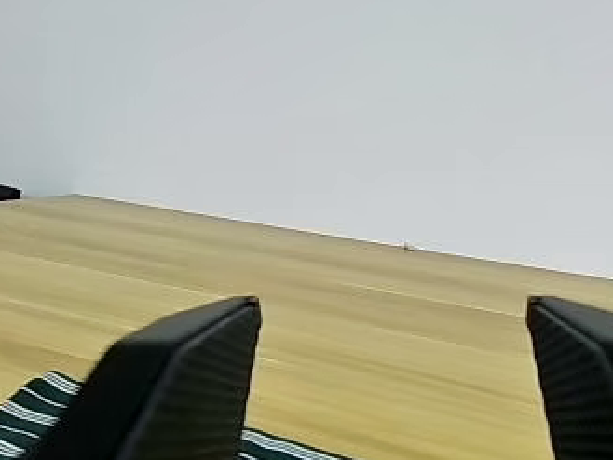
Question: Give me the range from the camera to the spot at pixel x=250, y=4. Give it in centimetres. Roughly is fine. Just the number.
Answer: 81

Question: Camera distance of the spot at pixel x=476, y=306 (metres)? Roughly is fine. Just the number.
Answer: 0.57

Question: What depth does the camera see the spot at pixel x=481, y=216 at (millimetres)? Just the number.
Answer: 719

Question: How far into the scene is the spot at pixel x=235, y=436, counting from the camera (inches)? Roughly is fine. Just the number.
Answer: 4

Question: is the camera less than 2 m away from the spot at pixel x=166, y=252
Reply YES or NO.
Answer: YES.

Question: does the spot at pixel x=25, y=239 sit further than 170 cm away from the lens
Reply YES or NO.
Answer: NO.

